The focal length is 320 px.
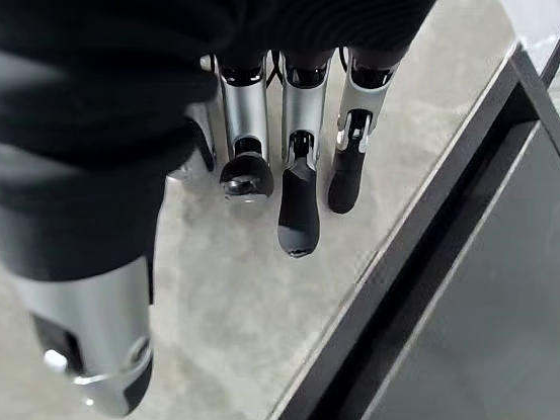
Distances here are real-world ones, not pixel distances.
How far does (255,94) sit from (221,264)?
69mm

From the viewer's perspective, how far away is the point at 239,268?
13.6 centimetres

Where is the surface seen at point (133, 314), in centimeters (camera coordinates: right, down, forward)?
(-3.3, 2.3, 7.0)

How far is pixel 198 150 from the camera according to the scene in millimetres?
120

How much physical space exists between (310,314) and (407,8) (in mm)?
126

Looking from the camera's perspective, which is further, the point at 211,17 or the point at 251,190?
the point at 251,190

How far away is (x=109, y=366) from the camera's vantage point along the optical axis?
70 millimetres

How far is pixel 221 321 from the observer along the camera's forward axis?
0.135m

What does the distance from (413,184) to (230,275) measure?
107 mm

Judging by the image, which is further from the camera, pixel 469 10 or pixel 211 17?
pixel 469 10

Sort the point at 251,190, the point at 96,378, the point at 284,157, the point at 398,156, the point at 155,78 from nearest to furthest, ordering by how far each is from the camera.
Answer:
the point at 155,78
the point at 96,378
the point at 251,190
the point at 284,157
the point at 398,156

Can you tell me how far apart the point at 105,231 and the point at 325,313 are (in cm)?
12.2

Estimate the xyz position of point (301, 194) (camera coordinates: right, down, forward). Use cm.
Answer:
(0.8, -0.6, 12.9)

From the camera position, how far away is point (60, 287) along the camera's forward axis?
5.7cm

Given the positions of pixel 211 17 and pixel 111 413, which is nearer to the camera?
pixel 211 17

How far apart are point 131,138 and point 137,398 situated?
0.231ft

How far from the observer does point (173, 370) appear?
0.423 ft

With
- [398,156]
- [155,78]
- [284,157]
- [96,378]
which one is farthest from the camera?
[398,156]

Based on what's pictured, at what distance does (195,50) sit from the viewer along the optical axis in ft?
0.178

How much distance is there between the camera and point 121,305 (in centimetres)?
6.6

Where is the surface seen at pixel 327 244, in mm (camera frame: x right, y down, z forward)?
(23, 17, 153)

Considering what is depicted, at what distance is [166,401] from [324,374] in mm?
75

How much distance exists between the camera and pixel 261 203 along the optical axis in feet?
0.454
